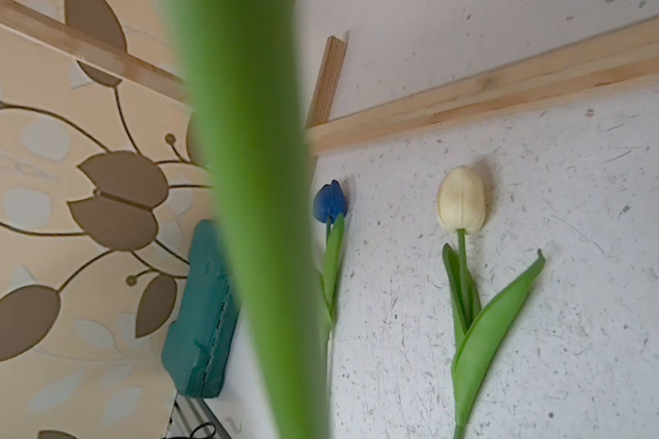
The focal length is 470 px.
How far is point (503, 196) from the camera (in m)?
0.327
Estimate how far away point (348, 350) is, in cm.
44.1
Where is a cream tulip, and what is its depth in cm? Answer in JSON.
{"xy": [463, 212], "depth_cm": 31.9}
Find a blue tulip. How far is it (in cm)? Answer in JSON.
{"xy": [331, 203], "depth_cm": 49.1}
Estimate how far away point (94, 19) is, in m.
0.736
